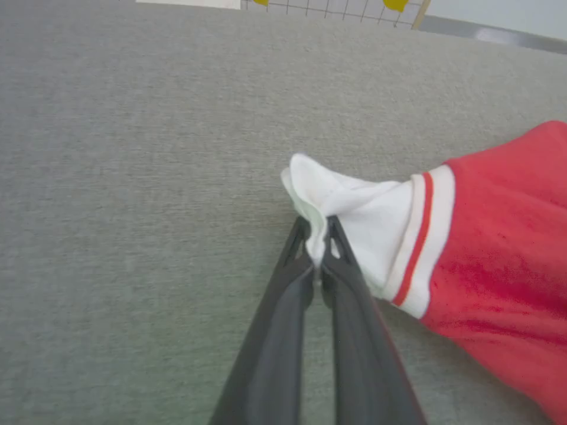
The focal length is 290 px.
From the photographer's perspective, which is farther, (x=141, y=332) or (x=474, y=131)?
(x=474, y=131)

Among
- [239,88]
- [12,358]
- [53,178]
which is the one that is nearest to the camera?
[12,358]

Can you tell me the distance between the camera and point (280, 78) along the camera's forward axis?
0.666ft

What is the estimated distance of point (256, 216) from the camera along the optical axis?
0.149 metres

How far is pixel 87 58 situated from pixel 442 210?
0.790ft

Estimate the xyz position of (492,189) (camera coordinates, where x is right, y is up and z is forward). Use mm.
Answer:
(115, 13, 149)

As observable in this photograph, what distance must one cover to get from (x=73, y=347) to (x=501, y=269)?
19.1 cm

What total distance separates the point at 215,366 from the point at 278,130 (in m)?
0.130

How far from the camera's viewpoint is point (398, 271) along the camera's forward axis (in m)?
0.129

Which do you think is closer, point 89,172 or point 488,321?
point 488,321

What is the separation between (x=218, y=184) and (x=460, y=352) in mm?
146

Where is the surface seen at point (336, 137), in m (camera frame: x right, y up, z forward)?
(0.034, 0.048, 0.180)

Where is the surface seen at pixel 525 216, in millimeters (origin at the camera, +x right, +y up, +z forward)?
(130, -3, 143)

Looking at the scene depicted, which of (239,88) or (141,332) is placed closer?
(141,332)

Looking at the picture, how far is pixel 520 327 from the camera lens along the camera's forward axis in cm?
12.5

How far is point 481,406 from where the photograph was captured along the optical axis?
0.398 feet

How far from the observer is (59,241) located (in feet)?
0.442

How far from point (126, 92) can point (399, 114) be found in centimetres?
18.1

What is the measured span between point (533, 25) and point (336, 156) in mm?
1312

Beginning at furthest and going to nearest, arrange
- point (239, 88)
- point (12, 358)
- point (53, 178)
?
point (239, 88) > point (53, 178) > point (12, 358)

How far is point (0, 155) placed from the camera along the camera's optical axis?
152mm

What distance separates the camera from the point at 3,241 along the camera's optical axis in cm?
13.3

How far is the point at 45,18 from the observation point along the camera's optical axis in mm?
216
